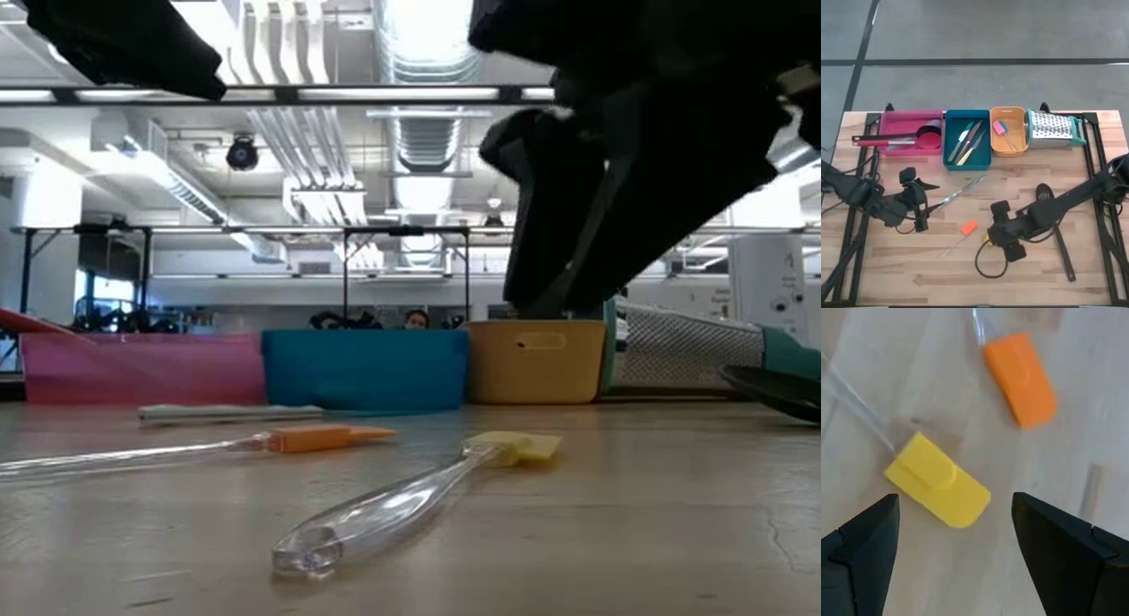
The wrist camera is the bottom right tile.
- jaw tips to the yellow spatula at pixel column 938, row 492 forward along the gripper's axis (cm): 4.7
